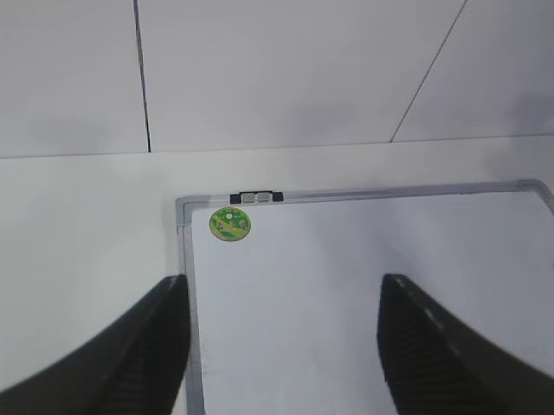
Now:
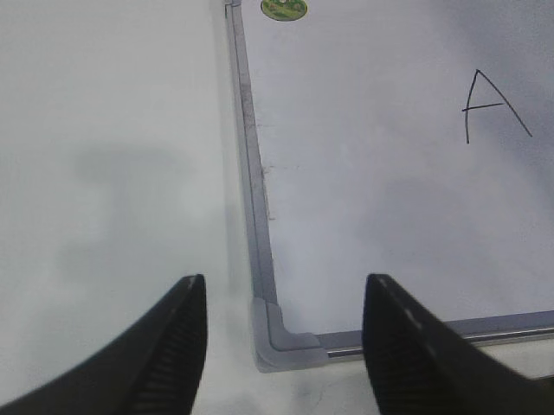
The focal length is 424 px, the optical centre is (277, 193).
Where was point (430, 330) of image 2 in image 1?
on the gripper
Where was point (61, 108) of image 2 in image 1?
[15, 364]
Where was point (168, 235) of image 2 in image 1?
out of view
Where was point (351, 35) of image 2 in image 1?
[289, 255]
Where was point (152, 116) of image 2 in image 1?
hidden
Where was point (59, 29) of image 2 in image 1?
[12, 260]
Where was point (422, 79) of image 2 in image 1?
[350, 307]
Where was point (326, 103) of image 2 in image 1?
[267, 341]
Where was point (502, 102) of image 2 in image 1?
hidden
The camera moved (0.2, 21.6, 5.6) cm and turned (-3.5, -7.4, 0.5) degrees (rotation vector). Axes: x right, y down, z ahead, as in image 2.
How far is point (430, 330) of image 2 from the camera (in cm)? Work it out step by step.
Same point in image 1: it moves with the camera, so can't triangulate
Depth by eye ≈ 8.7 cm
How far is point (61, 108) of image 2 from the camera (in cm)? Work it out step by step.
Same point in image 1: (15, 364)
Lens distortion: small
Corrected for the turn = (15, 364) rotated by (3.5, 7.4, -0.5) degrees = (91, 326)
Parallax in y = 326 - 108 = 218 px
Pixels from centre = 326 - 193 = 133 px
Depth = (focal length × move down - pixels from centre × move ahead) / parallax = (424 × 21.6 - 133 × 5.6) / 218 = (9158.4 - 744.8) / 218 = 8413.6 / 218 = 38.6 cm
